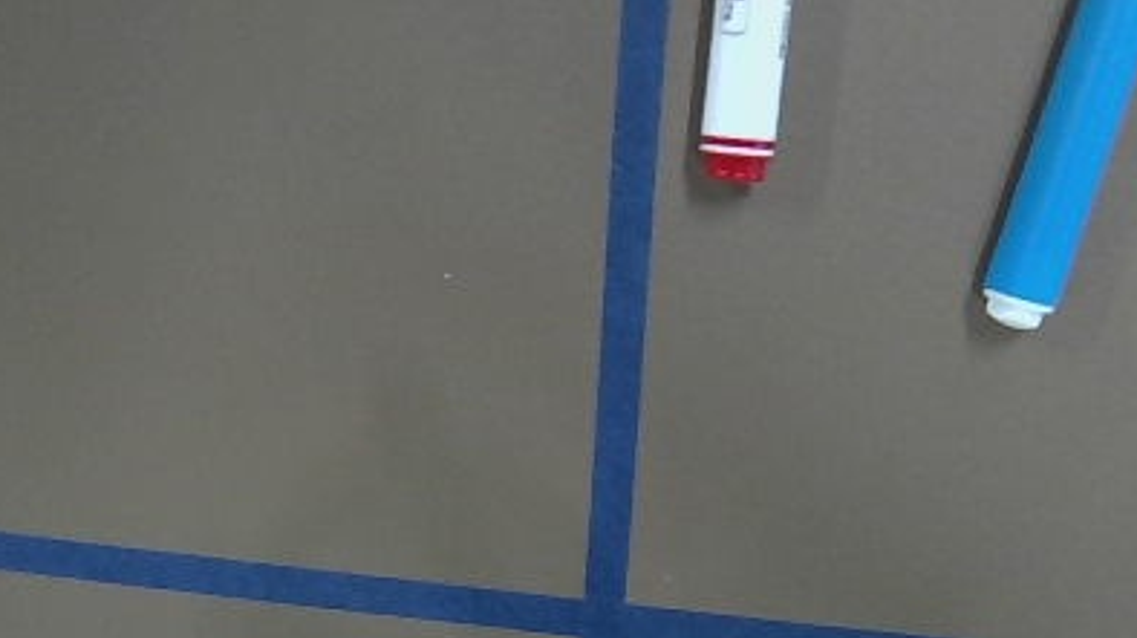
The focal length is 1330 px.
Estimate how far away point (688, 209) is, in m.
0.29
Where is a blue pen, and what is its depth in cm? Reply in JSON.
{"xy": [1060, 134], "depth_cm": 27.4}
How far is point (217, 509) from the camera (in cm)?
32.2
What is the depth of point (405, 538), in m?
0.32
